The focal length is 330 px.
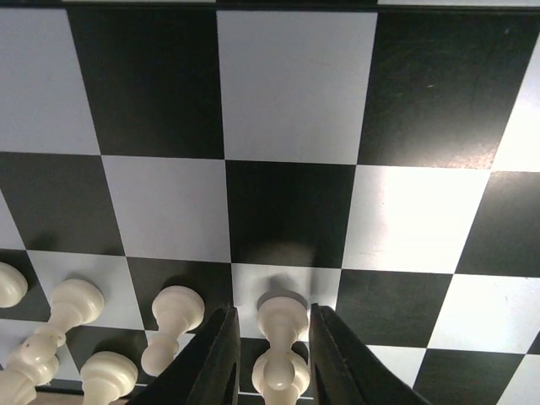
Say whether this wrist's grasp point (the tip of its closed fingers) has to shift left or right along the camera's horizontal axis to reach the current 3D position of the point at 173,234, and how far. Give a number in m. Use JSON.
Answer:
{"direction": "left", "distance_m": 0.029}

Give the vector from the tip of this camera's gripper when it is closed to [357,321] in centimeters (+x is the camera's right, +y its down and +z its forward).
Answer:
(2.6, 0.2, 0.8)

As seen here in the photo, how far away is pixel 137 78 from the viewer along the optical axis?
0.073m

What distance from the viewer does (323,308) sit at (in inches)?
3.46

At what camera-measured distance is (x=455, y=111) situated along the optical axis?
0.071m

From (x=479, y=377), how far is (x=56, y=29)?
0.519 feet

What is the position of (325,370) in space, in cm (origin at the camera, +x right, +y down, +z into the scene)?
(1.2, 3.7, 7.4)

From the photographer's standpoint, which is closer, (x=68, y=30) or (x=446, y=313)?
(x=68, y=30)

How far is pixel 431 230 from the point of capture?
0.086 meters

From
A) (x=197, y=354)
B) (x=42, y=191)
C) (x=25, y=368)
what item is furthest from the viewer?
(x=25, y=368)

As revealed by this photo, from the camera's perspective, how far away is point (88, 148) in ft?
0.268

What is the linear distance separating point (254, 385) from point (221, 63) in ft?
0.332

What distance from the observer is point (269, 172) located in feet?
0.266

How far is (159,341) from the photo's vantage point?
88 millimetres

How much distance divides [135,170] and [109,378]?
0.080 m

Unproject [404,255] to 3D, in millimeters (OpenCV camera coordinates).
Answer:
(36, 14, 90)

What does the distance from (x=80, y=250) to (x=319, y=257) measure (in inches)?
2.78

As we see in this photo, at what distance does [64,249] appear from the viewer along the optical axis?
98 millimetres

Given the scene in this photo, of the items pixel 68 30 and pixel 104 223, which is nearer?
pixel 68 30

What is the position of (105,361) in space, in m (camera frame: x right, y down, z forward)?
(-0.060, 0.056, 0.116)

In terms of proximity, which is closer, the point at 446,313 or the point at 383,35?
the point at 383,35

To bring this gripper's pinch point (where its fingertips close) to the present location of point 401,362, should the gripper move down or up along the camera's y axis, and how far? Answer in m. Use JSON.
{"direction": "down", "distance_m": 0.019}

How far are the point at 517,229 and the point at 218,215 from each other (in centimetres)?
7.8

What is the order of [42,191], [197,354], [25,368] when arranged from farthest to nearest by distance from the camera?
[25,368] > [42,191] > [197,354]

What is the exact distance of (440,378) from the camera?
11.5 cm

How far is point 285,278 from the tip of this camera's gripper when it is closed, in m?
0.014

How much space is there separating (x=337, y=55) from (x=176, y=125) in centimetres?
3.9
